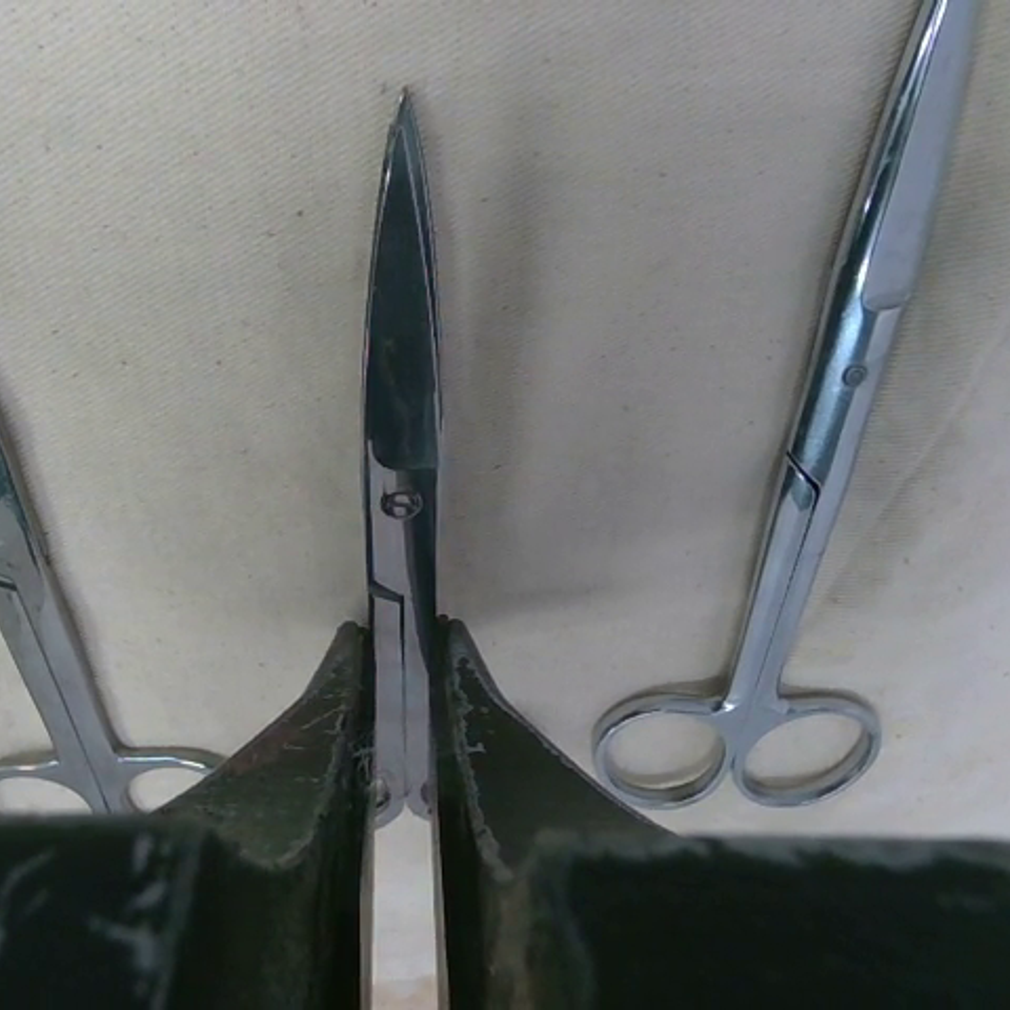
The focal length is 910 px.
the laid-out scissors near x=398, y=478 width estimate (cm): 1.0
distance camera to the laid-out scissors near x=398, y=478 (cm): 12.7
